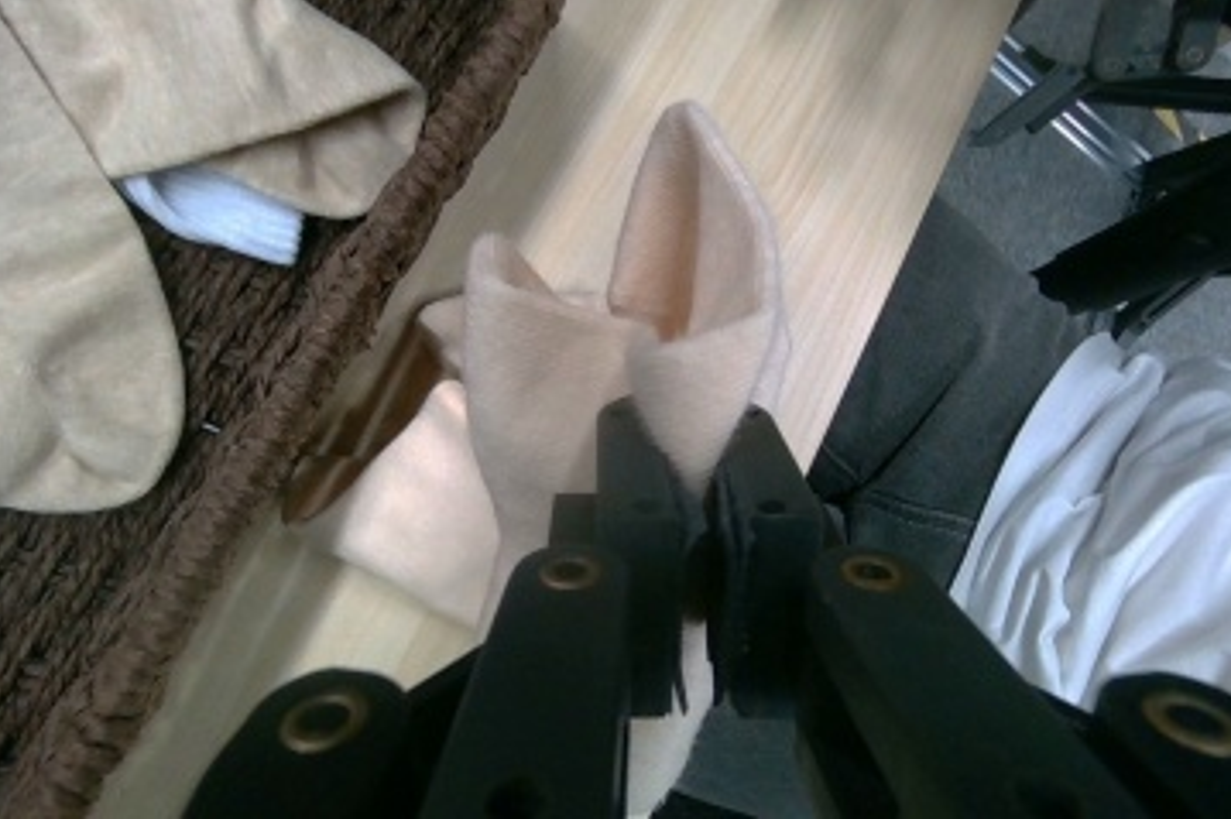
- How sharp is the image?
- Slightly soft and grainy
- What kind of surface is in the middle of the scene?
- A light wood-grain tabletop
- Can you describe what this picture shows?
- A black gripper pinches a pale beige sock above a light wooden table, beside a dark brown woven basket holding more socks, with someone's dark trousers and a white garment visible at the right.
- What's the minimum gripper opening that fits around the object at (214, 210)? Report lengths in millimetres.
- 22mm
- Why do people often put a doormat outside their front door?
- It lets people wipe dirt off their shoes before they come inside.
